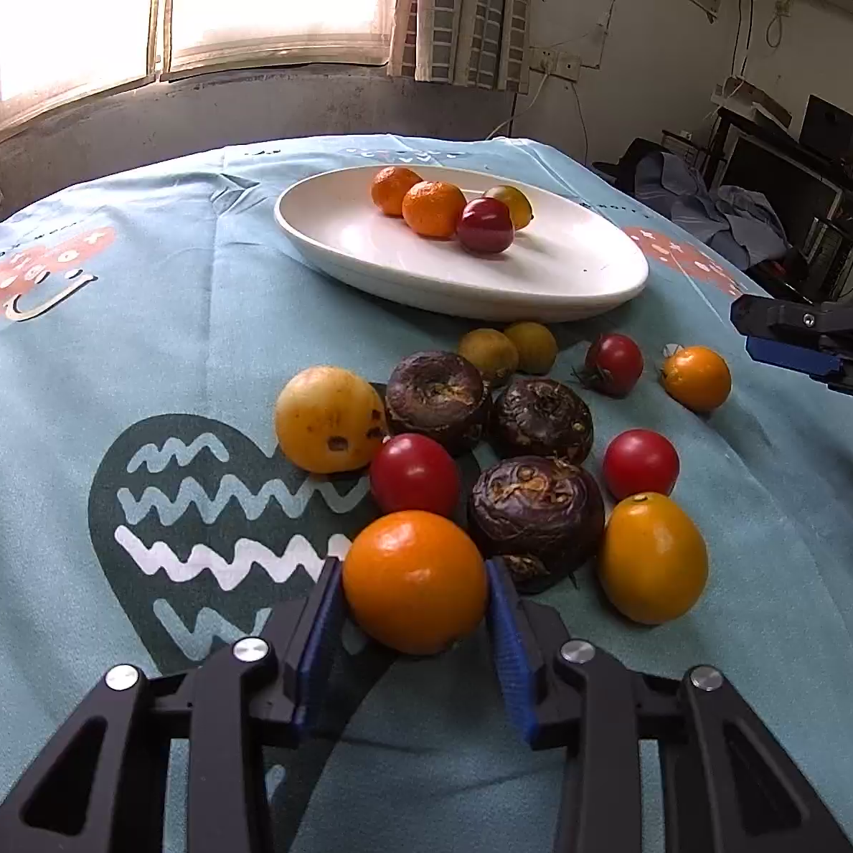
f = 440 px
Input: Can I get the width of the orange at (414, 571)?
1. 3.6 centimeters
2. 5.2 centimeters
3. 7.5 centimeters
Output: 1
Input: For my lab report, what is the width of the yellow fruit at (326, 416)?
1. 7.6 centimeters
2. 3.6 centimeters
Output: 2
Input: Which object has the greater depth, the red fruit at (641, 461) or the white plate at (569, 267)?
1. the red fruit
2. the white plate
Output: 2
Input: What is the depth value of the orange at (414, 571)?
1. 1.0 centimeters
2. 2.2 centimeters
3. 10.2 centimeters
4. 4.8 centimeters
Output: 3
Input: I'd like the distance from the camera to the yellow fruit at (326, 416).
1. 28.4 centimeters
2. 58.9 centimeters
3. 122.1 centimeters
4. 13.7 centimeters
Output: 4
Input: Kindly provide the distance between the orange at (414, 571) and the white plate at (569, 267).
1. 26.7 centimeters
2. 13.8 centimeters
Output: 1
